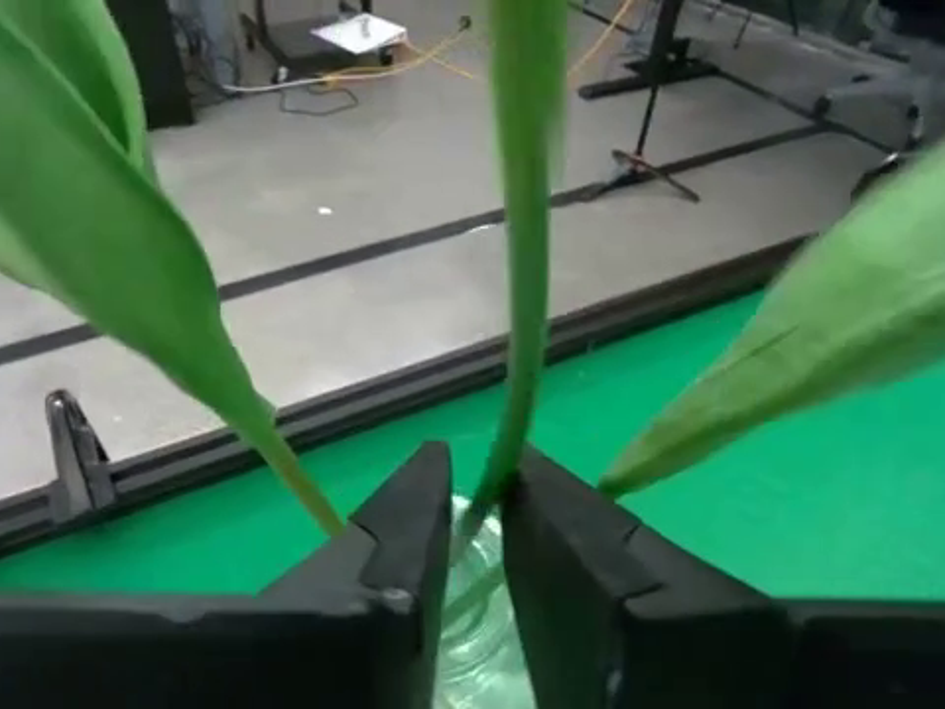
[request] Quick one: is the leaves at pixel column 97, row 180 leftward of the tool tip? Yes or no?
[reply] yes
